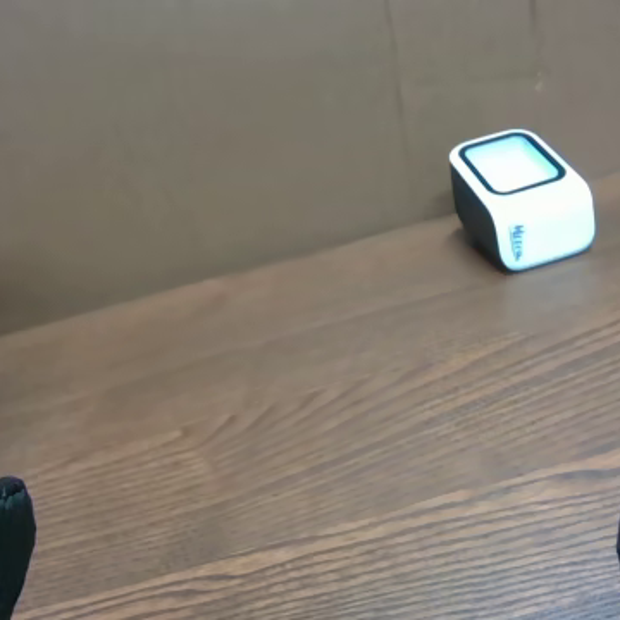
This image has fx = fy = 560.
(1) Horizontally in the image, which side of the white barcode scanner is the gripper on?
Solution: Left
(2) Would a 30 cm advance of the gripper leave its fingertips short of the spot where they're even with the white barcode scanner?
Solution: Yep
